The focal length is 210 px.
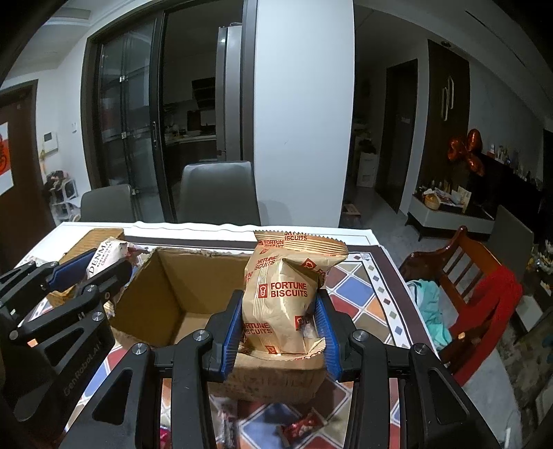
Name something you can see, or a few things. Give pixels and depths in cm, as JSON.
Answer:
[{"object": "biscuit bag", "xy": [283, 297], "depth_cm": 9.5}]

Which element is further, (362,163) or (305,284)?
(362,163)

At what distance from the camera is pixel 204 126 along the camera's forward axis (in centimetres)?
316.2

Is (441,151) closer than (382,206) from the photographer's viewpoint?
Yes

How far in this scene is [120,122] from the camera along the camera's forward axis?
3.856 ft

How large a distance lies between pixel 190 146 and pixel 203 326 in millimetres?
3442

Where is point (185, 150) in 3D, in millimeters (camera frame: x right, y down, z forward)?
(-1548, -1448, 3065)

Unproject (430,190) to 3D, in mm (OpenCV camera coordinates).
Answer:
(1572, -489, 1775)

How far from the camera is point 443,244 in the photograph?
1.884 meters

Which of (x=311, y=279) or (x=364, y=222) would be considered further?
(x=364, y=222)

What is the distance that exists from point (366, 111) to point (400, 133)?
3.820 feet

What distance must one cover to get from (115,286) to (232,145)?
4.779ft

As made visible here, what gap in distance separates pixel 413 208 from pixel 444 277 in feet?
5.850

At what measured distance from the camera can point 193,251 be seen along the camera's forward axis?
0.273 m

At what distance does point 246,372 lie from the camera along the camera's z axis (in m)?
0.149

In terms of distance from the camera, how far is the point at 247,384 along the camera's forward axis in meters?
0.169

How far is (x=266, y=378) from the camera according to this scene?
0.153 m

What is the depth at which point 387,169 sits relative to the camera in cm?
286.7
